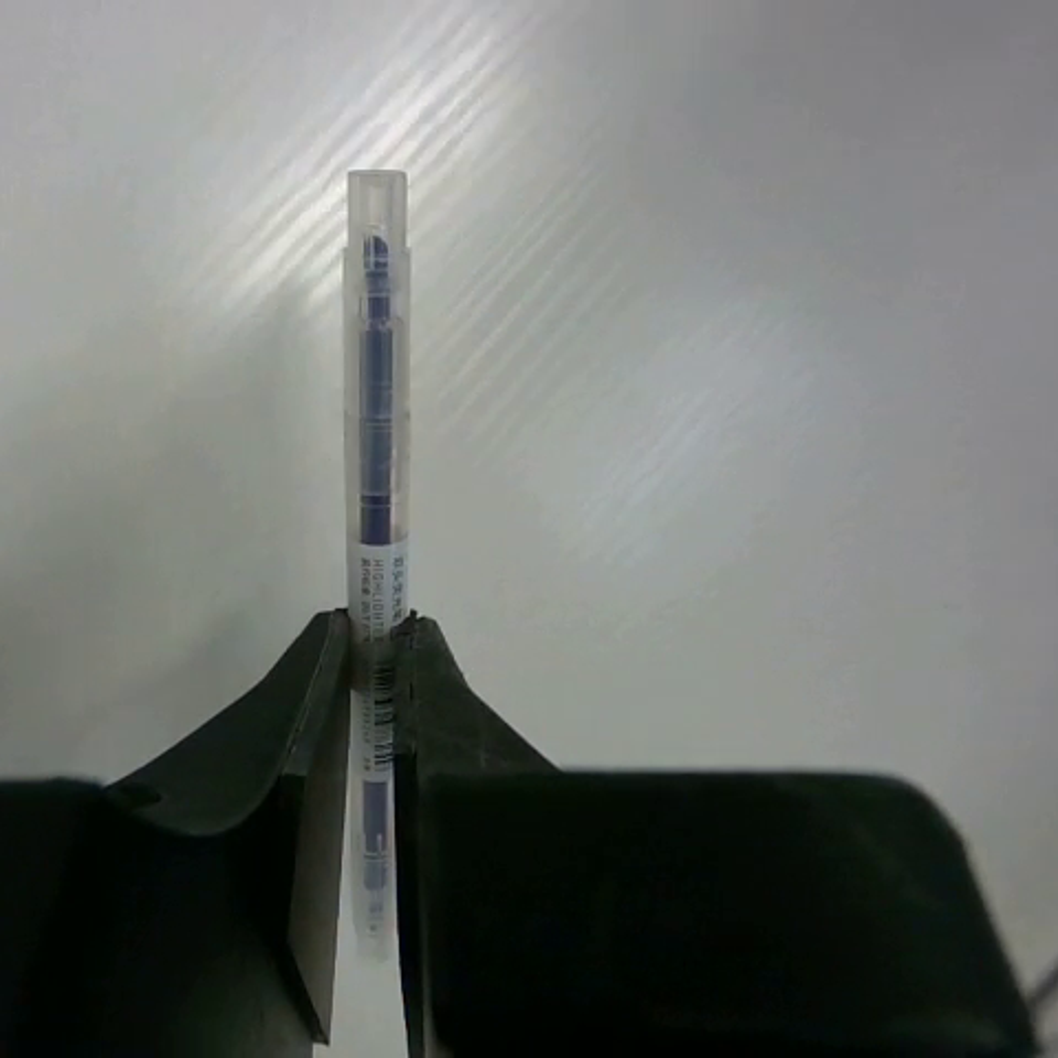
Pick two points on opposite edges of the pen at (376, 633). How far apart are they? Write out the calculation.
Physical size ~ 19.9 cm
Endpoints: (376, 173), (376, 953)
Size in pixels = 953 - 173 = 780 px
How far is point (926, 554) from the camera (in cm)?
24.7
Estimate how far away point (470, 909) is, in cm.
3.1
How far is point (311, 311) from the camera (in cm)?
20.0
